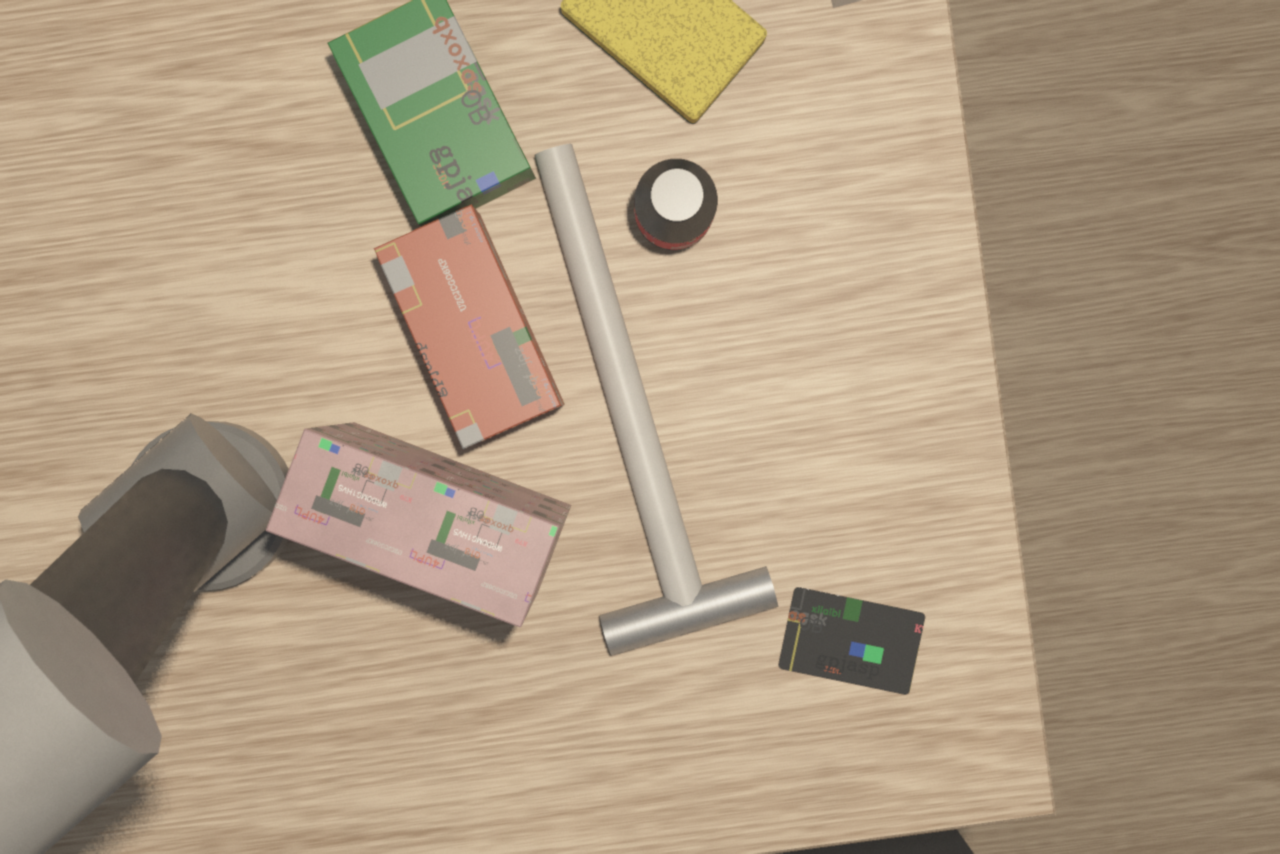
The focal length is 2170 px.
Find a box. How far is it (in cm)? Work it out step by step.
Position in the image: (469, 326)
Edge pixels: (424, 226), (513, 426)
Span in the image = √((513 − 424)² + (426 − 226)²) = 219 px
Physical span ≈ 13.2 cm
Depth = focal length × physical span / span in the image = 2170 × 13.2 / 219 = 130.8 cm
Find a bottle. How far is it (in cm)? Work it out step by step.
Position in the image: (675, 204)
Edge pixels: (676, 158), (676, 250)
Span in the image = 250 − 158 = 92 px
Physical span ≈ 5.6 cm
Depth = focal length × physical span / span in the image = 2170 × 5.6 / 92 = 132.1 cm
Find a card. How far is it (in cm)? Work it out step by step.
Position in the image: (851, 640)
Edge pixels: (786, 627), (917, 654)
Span in the image = √((917 − 786)² + (654 − 627)²) = 134 px
Physical span ≈ 8.6 cm
Depth = focal length × physical span / span in the image = 2170 × 8.6 / 134 = 139.3 cm
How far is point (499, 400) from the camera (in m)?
1.31
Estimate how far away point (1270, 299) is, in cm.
219.4
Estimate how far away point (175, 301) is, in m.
1.38
